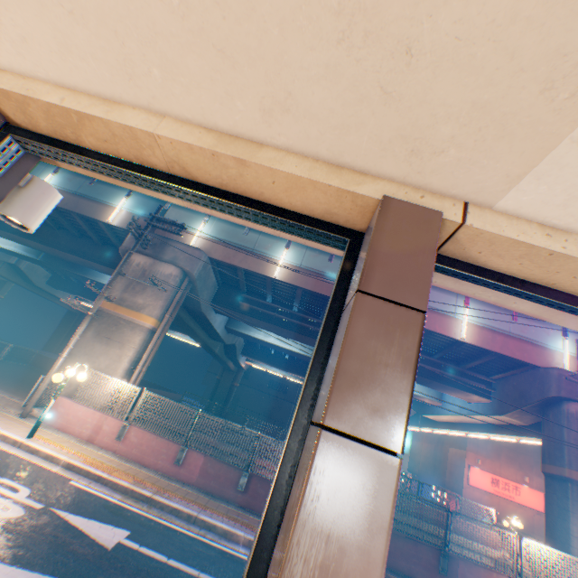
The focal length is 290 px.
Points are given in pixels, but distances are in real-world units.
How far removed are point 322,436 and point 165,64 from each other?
5.97 ft

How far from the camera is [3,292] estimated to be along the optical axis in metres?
46.7

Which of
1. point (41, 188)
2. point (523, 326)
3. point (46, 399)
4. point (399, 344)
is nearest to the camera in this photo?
point (399, 344)

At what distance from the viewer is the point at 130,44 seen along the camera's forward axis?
1.38 m

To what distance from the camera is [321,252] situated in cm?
1617

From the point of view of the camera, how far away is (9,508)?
5609 mm

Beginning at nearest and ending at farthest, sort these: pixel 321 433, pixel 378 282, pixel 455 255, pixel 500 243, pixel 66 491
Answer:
pixel 321 433 → pixel 378 282 → pixel 500 243 → pixel 455 255 → pixel 66 491

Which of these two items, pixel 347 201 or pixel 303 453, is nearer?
pixel 303 453

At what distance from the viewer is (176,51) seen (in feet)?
4.38

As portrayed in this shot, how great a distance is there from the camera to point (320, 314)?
18.4m

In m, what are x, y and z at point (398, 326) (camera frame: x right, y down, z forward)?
(0.46, 0.16, 1.21)

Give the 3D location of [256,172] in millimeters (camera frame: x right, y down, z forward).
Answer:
(-183, -661, 1646)

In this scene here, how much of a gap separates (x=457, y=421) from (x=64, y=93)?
26525 mm

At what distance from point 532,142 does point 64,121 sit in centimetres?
252

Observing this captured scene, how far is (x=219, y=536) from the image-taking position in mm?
7562

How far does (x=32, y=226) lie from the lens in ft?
7.92

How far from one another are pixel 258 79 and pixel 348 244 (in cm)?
95

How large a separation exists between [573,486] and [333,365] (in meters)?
17.2

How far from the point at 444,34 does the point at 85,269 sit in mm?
30001

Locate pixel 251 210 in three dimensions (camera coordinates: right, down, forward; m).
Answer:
(-0.24, -0.49, 1.82)

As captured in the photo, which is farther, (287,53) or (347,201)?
(347,201)

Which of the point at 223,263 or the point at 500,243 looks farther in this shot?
the point at 223,263

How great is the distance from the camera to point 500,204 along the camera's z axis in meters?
1.47
